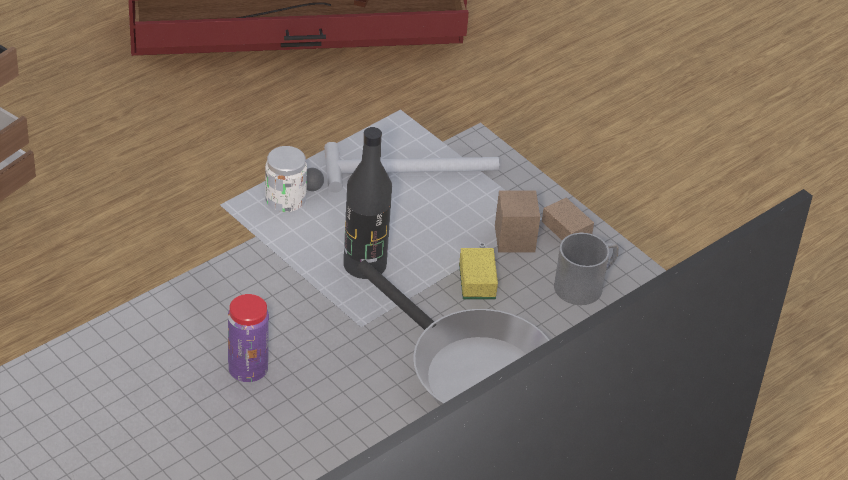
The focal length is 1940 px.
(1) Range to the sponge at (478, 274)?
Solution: About 3.33 metres from the camera.
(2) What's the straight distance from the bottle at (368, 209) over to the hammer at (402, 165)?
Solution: I'd say 0.32 metres.
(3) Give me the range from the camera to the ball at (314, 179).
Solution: It's about 3.49 metres away.
